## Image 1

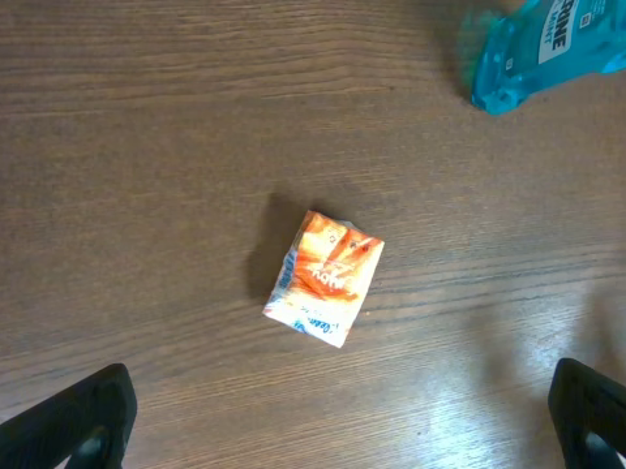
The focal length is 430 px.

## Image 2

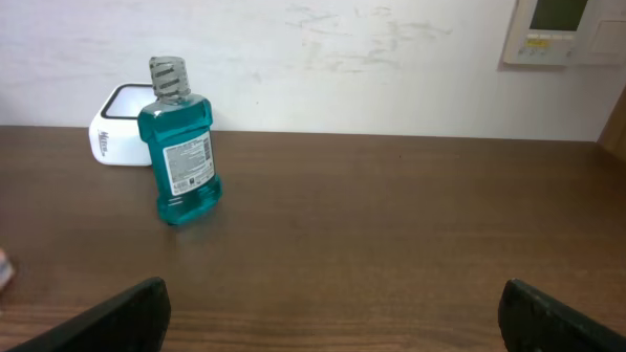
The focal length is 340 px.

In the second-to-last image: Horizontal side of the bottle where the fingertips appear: left
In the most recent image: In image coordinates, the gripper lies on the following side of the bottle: right.
